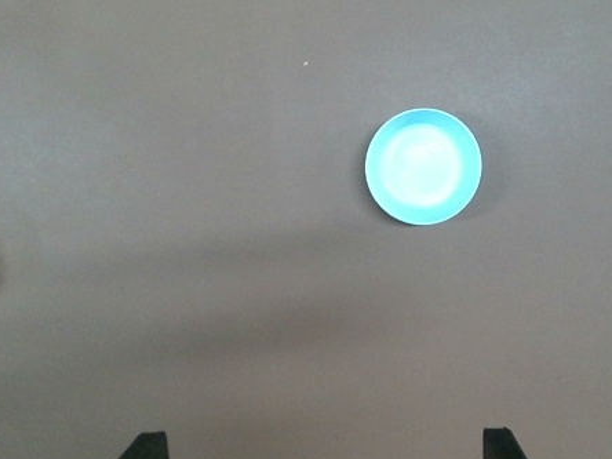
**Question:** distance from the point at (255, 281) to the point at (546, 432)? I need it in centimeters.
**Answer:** Around 39.2 cm, point to point.

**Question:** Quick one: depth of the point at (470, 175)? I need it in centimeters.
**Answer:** Maybe 56.6 cm.

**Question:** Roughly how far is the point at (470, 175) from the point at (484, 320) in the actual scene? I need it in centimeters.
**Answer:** They're about 17.0 cm apart.

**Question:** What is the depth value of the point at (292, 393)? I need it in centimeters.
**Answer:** Maybe 64.7 cm.

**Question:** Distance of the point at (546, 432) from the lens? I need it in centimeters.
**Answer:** Close to 60.5 cm.

